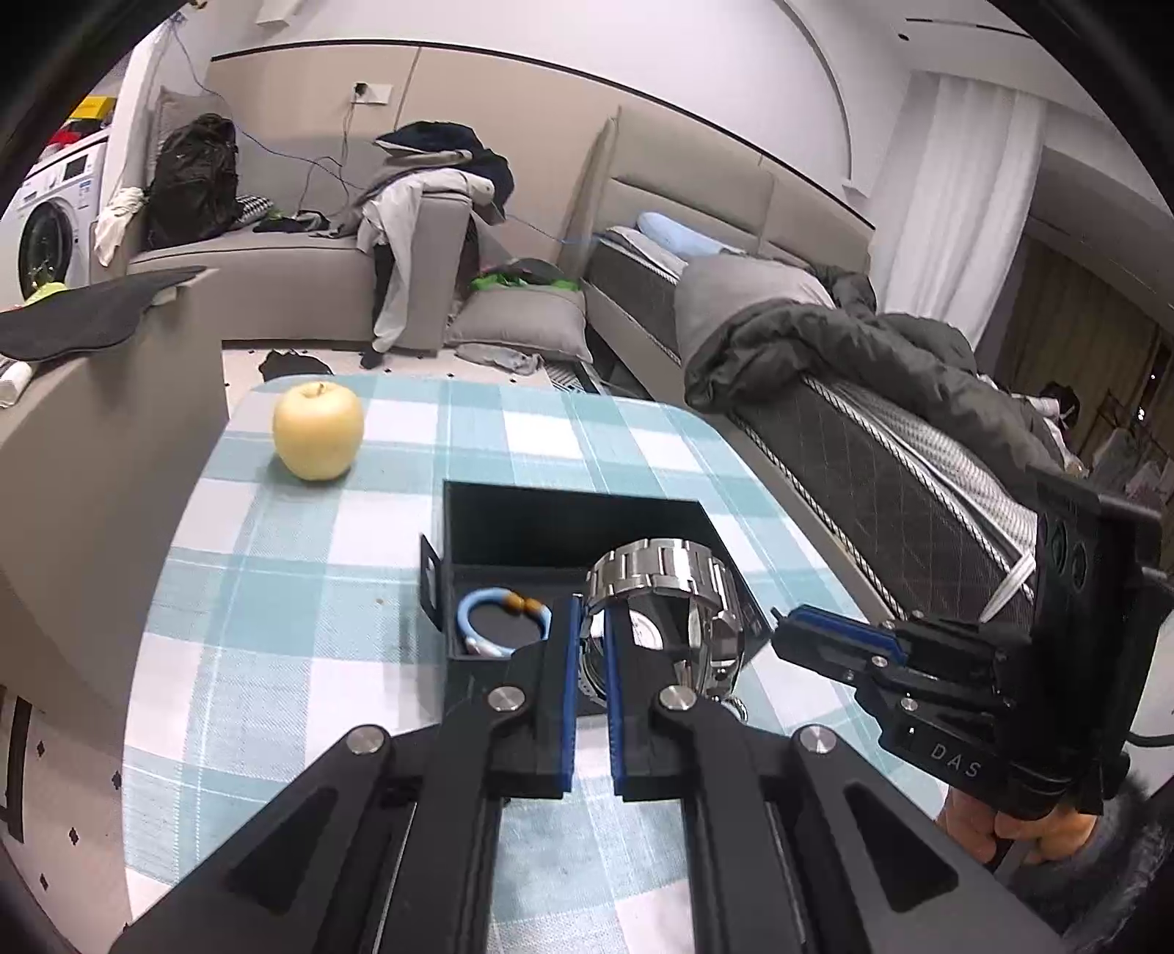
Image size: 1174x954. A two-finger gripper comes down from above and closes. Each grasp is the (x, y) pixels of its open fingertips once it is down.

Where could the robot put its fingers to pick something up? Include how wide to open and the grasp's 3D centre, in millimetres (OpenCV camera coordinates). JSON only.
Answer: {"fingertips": [[264, 438], [374, 427]], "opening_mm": 90, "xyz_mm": [-200, -51, 294]}

